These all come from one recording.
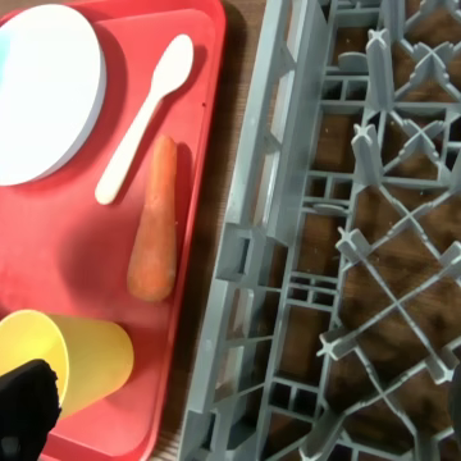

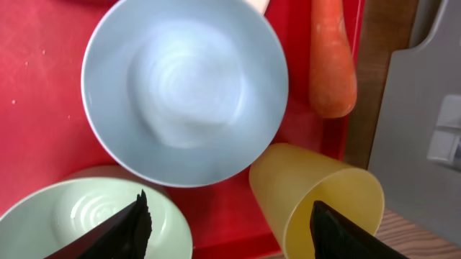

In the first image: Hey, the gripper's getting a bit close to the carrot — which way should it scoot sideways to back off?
right
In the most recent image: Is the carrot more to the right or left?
right
